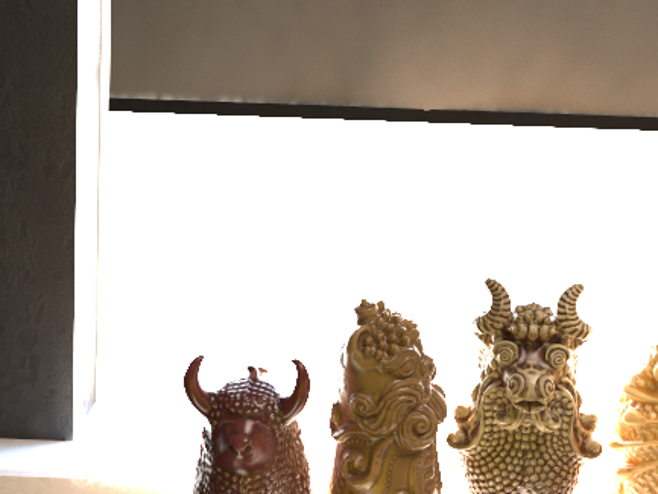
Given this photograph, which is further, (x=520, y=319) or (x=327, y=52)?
(x=327, y=52)

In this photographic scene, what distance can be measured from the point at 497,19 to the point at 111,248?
109 cm

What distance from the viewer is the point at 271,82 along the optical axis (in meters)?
2.88

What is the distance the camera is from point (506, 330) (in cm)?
233

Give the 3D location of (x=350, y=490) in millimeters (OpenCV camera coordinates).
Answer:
(37, 421, 2397)

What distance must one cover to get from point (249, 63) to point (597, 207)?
3.05 feet

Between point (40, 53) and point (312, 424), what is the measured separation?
3.50 feet

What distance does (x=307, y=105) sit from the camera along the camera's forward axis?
2884 millimetres

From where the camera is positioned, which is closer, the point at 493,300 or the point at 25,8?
the point at 493,300

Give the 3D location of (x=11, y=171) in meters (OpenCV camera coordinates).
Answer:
(-0.69, -0.17, 2.92)

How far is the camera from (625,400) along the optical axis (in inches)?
94.4

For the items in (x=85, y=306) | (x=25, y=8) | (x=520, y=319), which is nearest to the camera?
(x=520, y=319)

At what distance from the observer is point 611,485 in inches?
114

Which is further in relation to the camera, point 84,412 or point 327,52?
point 84,412

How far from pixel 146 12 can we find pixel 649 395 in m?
1.31

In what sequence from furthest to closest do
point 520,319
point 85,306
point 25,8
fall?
point 85,306, point 25,8, point 520,319

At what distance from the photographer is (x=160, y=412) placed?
325 centimetres

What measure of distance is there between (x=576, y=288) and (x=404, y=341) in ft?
1.01

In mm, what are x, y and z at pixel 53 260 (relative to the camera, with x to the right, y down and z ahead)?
(-601, 28, 2960)

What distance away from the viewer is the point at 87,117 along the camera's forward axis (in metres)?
3.01

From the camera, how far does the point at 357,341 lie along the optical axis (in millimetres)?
2310

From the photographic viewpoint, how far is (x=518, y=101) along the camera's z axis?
113 inches

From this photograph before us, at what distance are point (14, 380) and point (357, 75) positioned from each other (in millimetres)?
1017
